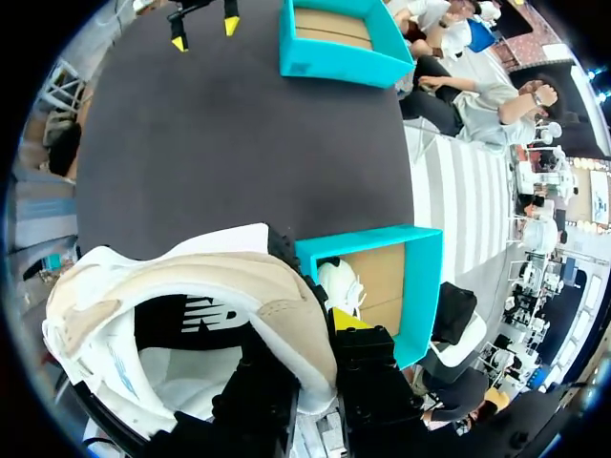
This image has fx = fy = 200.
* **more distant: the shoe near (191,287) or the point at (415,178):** The point at (415,178)
